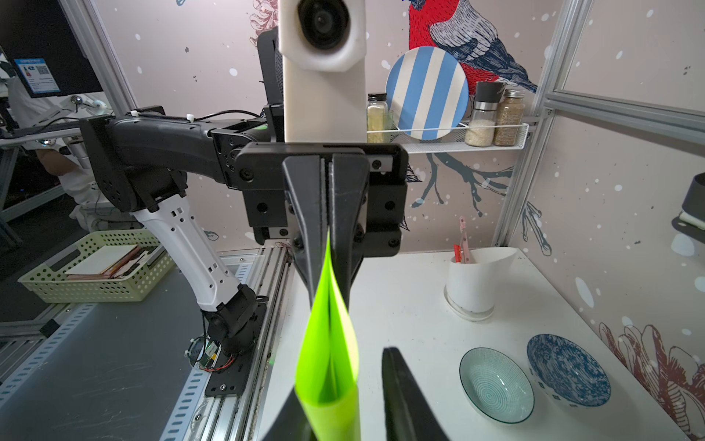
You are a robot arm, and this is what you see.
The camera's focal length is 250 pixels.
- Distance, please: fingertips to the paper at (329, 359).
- 3.3 centimeters
